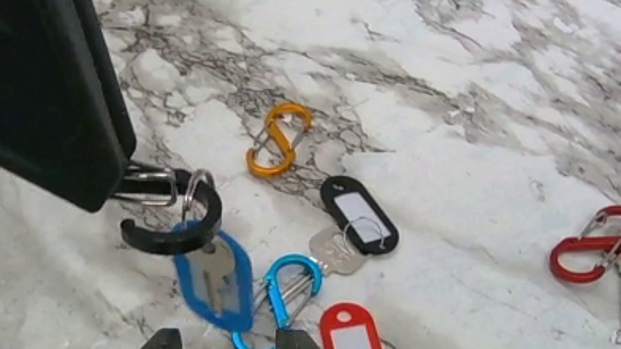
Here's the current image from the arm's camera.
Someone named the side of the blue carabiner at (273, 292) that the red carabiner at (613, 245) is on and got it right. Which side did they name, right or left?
Right.
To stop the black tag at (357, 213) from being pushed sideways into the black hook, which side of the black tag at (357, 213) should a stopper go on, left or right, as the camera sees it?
Left.
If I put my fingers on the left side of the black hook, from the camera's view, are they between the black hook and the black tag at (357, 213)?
No.
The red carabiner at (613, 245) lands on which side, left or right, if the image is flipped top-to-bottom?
Right.
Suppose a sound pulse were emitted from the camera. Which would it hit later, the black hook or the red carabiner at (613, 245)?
The red carabiner.
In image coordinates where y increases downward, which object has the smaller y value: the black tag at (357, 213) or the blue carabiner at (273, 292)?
The black tag.
